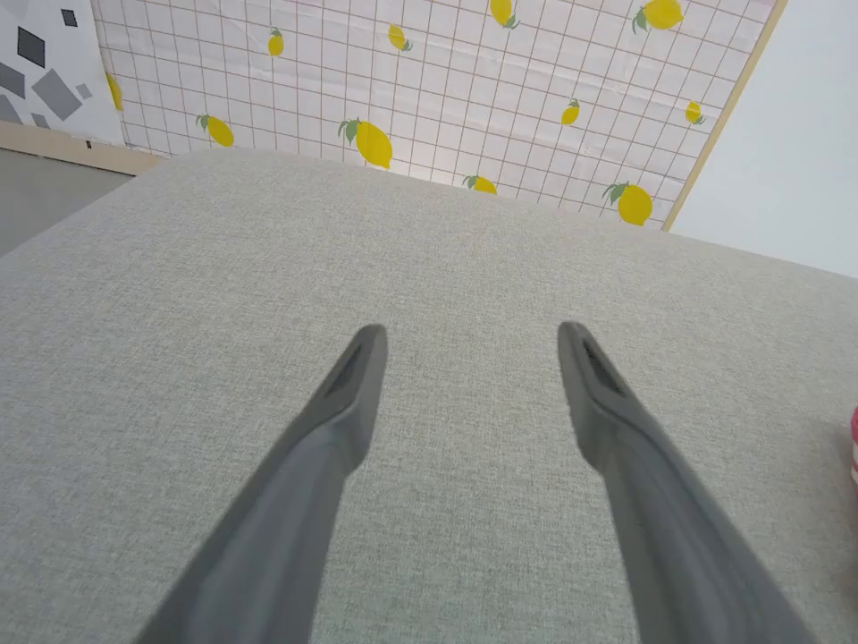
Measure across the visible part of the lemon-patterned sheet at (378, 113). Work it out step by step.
Actual size ≈ 123.5 cm
Endpoints: (121, 113), (720, 113)
Size in the image = 720 - 121 = 599 px
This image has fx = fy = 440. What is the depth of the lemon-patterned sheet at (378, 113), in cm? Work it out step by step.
Distance = focal length * actual size / size in the image = 440 * 123.5 / 599 = 90.7 cm
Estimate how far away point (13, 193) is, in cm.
88.0
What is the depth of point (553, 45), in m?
0.784
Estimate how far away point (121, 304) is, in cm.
24.2
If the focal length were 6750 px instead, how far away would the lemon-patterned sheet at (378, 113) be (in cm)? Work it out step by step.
Distance = focal length * actual size / size in the image = 6750 * 123.5 / 599 = 1391.7 cm
